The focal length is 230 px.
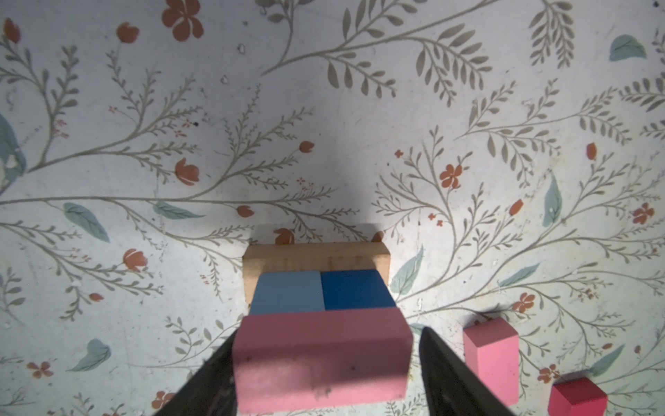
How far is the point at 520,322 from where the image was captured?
16.6 centimetres

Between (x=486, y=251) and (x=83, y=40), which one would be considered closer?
(x=83, y=40)

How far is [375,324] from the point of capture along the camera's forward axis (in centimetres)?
8.5

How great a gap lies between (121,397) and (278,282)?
0.447 ft

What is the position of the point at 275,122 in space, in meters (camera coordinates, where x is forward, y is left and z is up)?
(0.111, 0.028, 0.038)

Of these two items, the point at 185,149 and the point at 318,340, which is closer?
the point at 318,340

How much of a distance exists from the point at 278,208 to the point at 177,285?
0.070 meters

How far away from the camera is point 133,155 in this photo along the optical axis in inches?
4.27

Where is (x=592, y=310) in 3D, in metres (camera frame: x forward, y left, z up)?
(0.170, -0.189, -0.070)

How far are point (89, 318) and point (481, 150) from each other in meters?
0.231

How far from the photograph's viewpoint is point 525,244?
14.8 centimetres

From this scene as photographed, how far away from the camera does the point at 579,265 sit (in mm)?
157

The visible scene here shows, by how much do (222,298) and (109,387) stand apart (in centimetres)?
9.1

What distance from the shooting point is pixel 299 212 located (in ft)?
0.410

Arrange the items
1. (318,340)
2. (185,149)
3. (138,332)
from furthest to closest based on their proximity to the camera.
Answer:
(138,332) → (185,149) → (318,340)

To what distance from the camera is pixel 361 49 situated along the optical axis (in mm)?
107

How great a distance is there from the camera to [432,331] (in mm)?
90

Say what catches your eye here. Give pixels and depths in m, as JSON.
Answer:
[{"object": "light blue cube", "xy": [287, 291], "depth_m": 0.103}, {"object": "dark blue cube", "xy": [356, 289], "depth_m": 0.107}]
